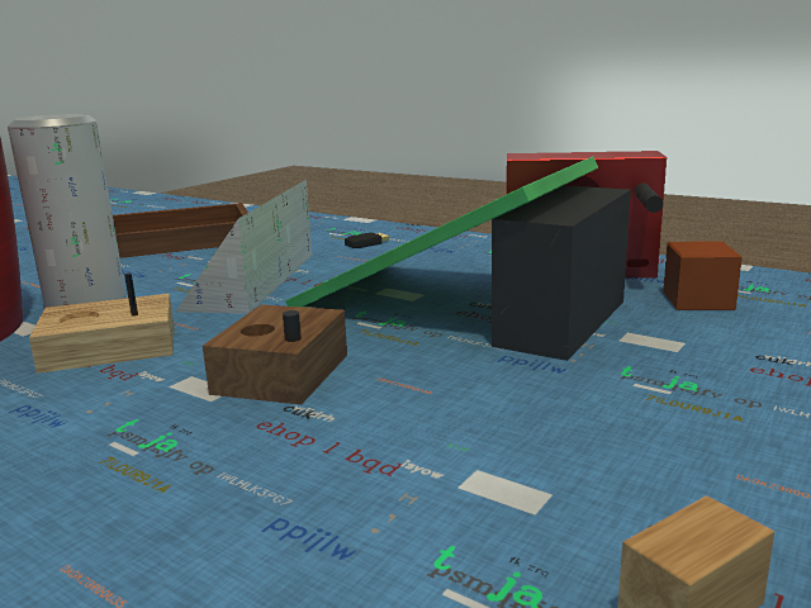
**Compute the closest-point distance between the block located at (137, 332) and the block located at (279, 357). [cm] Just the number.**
5.0

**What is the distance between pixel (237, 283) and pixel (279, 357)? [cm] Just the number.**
14.8

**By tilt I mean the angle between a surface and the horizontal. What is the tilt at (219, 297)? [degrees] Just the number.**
90

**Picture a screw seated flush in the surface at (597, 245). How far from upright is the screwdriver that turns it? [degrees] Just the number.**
90

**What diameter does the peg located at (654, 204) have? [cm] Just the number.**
1.1

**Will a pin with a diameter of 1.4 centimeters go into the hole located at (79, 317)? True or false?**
true

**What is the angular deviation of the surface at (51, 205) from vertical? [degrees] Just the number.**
0

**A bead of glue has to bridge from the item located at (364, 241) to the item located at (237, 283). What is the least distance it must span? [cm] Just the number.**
3.7

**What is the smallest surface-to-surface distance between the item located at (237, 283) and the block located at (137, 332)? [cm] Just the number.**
2.5

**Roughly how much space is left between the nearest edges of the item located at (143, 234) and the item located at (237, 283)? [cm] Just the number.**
4.0

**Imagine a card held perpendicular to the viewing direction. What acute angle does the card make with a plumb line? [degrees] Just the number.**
19

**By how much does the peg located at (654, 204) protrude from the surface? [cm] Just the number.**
4.8

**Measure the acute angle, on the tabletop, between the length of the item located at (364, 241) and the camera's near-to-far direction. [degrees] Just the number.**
57

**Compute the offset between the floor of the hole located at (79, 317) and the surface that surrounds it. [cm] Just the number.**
0.3

